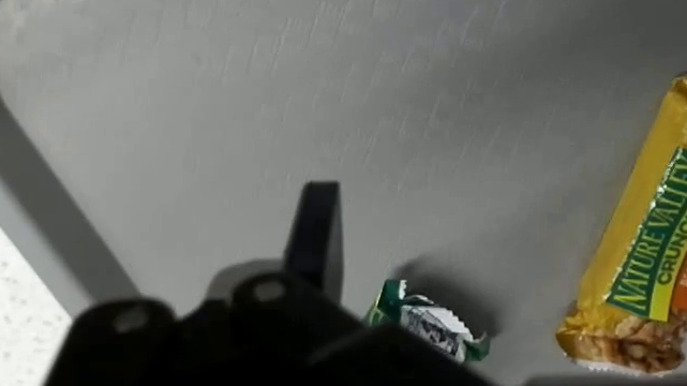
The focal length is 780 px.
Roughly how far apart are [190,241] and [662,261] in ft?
0.573

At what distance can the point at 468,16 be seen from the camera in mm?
261

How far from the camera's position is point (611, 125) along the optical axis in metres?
0.279

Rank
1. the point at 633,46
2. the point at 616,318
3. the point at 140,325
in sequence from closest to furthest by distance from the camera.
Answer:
the point at 140,325 < the point at 633,46 < the point at 616,318

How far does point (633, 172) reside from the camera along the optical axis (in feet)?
0.915

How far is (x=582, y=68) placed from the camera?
0.268 metres

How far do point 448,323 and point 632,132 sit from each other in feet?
0.328

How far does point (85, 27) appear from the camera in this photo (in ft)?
0.878

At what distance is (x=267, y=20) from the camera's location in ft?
0.868

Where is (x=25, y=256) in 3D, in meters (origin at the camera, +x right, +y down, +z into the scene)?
(-0.113, 0.022, 0.293)

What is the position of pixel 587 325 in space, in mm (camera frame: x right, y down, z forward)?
(93, 50, 296)

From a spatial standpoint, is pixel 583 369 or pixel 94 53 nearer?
pixel 94 53

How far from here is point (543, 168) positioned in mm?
288

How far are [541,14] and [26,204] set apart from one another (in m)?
0.192

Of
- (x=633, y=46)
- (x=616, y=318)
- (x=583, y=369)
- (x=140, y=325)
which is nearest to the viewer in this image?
(x=140, y=325)

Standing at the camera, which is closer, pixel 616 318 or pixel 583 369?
pixel 616 318

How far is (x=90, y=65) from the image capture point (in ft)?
0.899

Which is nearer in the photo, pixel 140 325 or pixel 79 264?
pixel 140 325

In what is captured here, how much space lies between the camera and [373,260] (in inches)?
12.14

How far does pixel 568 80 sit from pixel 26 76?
189mm

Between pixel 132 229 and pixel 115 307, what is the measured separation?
195 mm

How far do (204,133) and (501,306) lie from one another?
0.136 metres

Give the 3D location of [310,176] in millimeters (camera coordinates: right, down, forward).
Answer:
(-12, -6, 292)
